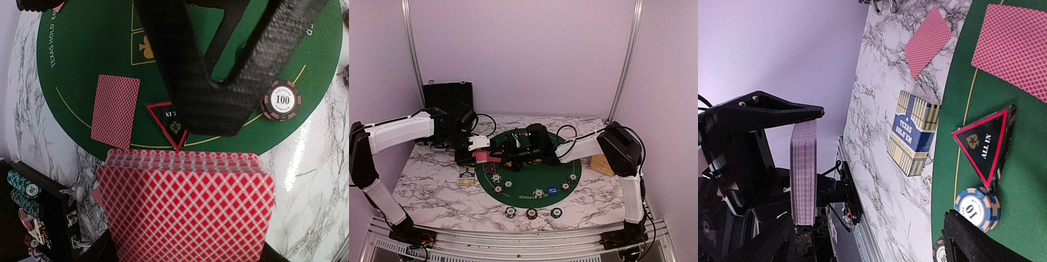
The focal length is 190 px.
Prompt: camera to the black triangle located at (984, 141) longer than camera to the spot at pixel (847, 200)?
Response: nope

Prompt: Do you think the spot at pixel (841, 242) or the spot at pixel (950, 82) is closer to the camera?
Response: the spot at pixel (950, 82)

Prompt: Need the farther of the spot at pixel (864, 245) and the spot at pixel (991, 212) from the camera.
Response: the spot at pixel (864, 245)

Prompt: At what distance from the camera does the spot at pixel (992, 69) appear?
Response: 5.0 inches

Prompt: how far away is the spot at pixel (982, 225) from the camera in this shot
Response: 4.4 inches

